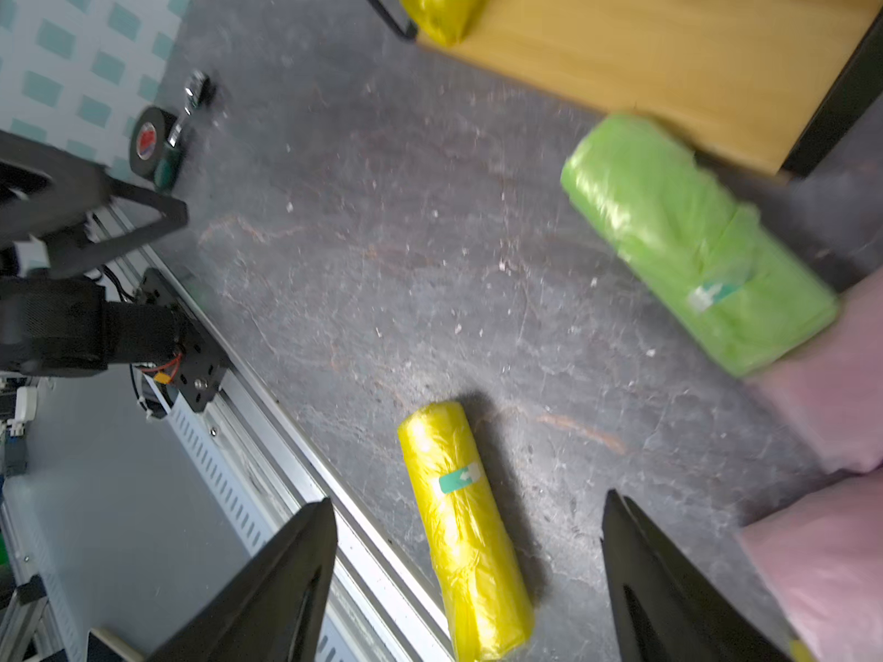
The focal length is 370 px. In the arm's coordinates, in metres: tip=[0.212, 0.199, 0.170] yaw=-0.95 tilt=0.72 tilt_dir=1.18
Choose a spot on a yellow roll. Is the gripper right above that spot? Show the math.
Yellow roll: at (473, 555)
Spot straight below the gripper: (571, 434)
Gap right in the image ≈ -0.053 m
Gap up in the image ≈ -0.063 m
Image right, in the arm's axes = (cos(yaw), sin(yaw)) = (cos(-0.95), sin(-0.95)) = (0.582, -0.813)
Image up, in the arm's axes = (-sin(yaw), cos(yaw)) = (0.813, 0.582)
Move = gap right × image right + gap up × image up = -0.053 × (0.582, -0.813) + (-0.063) × (0.813, 0.582) = (-0.082, 0.006) m
Target = tip + move = (0.212, 0.199) + (-0.082, 0.006) = (0.130, 0.205) m
Distance to move = √((-0.082)² + 0.006²) = 0.082 m
Lined up (within 0.02 m)? 0.082 ≥ 0.02, so no
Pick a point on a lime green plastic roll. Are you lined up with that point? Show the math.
Lime green plastic roll: at (745, 297)
Spot straight below the gripper: (571, 434)
Gap right in the image ≈ 0.089 m
Gap up in the image ≈ 0.071 m
Image right, in the arm's axes = (cos(yaw), sin(yaw)) = (cos(-0.95), sin(-0.95)) = (0.582, -0.813)
Image up, in the arm's axes = (-sin(yaw), cos(yaw)) = (0.813, 0.582)
Move = gap right × image right + gap up × image up = 0.089 × (0.582, -0.813) + 0.071 × (0.813, 0.582) = (0.110, -0.031) m
Target = tip + move = (0.212, 0.199) + (0.110, -0.031) = (0.322, 0.168) m
Distance to move = √(0.110² + (-0.031)²) = 0.114 m
Lined up (within 0.02 m)? 0.114 ≥ 0.02, so no
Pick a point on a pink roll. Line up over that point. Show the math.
Pink roll: at (826, 382)
Spot straight below the gripper: (571, 434)
Gap right in the image ≈ 0.114 m
Gap up in the image ≈ 0.034 m
Image right, in the arm's axes = (cos(yaw), sin(yaw)) = (cos(-0.95), sin(-0.95)) = (0.582, -0.813)
Image up, in the arm's axes = (-sin(yaw), cos(yaw)) = (0.813, 0.582)
Move = gap right × image right + gap up × image up = 0.114 × (0.582, -0.813) + 0.034 × (0.813, 0.582) = (0.094, -0.073) m
Target = tip + move = (0.212, 0.199) + (0.094, -0.073) = (0.306, 0.126) m
Distance to move = √(0.094² + (-0.073)²) = 0.119 m
Lined up before moving (within 0.02 m)? 0.119 ≥ 0.02, so no
